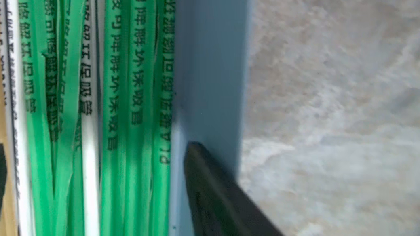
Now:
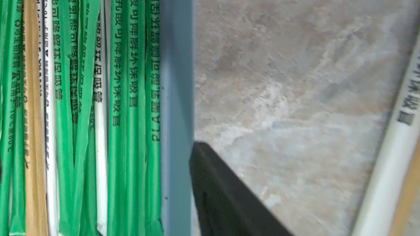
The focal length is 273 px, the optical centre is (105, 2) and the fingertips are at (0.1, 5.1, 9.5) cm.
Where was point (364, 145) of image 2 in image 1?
out of view
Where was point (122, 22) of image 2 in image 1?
[123, 5]
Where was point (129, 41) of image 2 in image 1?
[133, 33]
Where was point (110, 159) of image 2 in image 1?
[103, 188]
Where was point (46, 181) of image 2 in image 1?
[17, 212]
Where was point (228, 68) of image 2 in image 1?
[267, 67]
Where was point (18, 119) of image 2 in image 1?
out of view
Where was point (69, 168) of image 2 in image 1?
[47, 198]
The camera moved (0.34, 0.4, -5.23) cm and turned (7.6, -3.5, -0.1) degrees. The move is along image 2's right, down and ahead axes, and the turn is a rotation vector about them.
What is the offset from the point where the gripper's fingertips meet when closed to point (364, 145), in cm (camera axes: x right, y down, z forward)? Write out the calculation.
In image 1: out of view, so can't triangulate
Depth ~ 14.3 cm
Right of the camera ~ 13.7 cm
Down from the camera ~ 7.0 cm
Offset = (right, down, depth) - fingertips = (13.7, 7.0, 14.3) - (0.1, 5.1, 9.5) = (13.6, 1.9, 4.8) cm
Between the fingers? no
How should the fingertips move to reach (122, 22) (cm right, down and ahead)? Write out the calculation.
In image 1: (123, 5)
Lens distortion: small
Corrected for the turn = (123, 5) rotated by (-7.6, 3.5, 0.1) degrees = (140, 42)
Disparity in y = 42 - 22 = 20 px
Pixels from centre = 42 - 2 = 40 px
Depth = (focal length * move down - pixels from centre * move ahead) / disparity = (273 * 0.4 - 40 * (-5.23)) / 20 = (109.2 - (-209.2)) / 20 = 318.4 / 20 = 15.9 cm
Right of the camera = (x - centre x) * depth / focal length = (122 - 105) * 15.9 / 273 = 1.0 cm
Down from the camera = (y - centre y) * depth / focal length = (22 - 2) * 15.9 / 273 = 1.2 cm
Offset = (right, down, depth) - fingertips = (1.0, 1.2, 15.9) - (0.1, 5.1, 9.5) = (0.9, -3.9, 6.4) cm
Between the fingers? no
